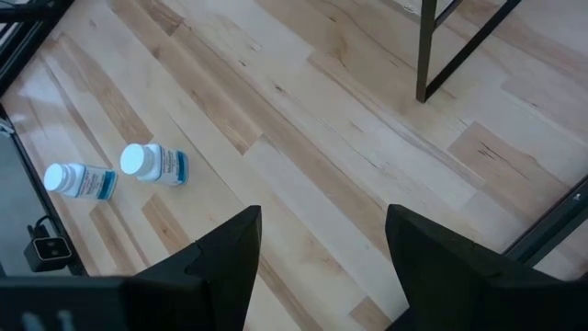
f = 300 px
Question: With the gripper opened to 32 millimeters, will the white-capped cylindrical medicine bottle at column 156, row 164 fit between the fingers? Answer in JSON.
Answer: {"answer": false}

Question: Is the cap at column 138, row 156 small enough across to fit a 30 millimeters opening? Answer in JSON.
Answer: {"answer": false}

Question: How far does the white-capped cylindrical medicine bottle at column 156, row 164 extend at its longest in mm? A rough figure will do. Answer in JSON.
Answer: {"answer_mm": 87}

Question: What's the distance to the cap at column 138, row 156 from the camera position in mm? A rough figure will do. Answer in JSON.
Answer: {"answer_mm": 368}

